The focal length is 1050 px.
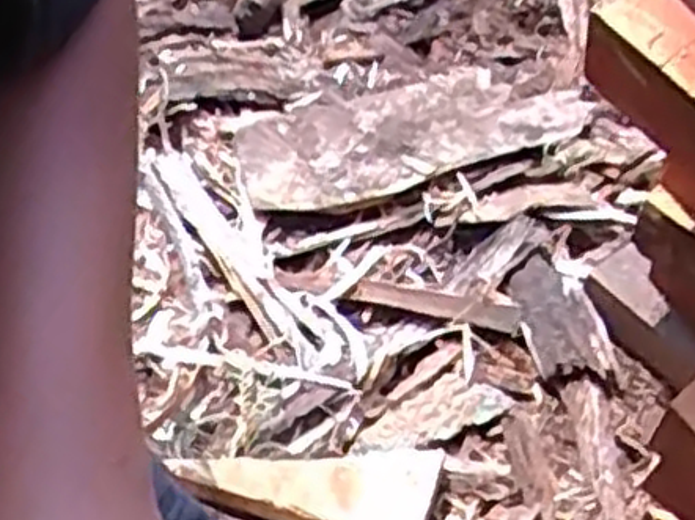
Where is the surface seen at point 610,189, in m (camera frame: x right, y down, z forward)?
(0.258, -0.069, 1.029)

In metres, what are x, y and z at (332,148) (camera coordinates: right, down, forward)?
(-0.016, -0.117, 1.098)

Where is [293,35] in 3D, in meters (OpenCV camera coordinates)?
(-0.065, -0.271, 1.268)

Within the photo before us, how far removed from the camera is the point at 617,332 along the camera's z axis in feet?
3.037

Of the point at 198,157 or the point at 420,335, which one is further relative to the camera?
the point at 198,157

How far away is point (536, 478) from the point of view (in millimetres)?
870

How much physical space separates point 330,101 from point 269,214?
0.190 meters

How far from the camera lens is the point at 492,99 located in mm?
1132

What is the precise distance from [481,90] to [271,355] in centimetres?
39.7

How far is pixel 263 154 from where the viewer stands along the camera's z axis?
43.33 inches

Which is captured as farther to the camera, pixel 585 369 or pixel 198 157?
pixel 198 157

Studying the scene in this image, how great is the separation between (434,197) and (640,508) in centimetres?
36.4

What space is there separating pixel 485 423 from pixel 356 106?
1.352ft

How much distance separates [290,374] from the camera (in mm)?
950

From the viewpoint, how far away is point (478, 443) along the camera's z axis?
89.6 cm

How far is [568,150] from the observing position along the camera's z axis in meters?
1.066

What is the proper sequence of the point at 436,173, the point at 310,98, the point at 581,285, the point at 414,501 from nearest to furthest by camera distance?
the point at 414,501
the point at 581,285
the point at 436,173
the point at 310,98

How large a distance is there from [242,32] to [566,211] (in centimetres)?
47.3

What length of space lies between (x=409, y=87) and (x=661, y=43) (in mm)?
614

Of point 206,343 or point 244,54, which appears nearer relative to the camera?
point 206,343

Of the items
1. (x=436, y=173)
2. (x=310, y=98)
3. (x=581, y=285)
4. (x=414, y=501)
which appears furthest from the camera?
(x=310, y=98)

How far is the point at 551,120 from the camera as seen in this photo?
3.556 feet

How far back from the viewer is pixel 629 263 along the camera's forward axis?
0.947 metres
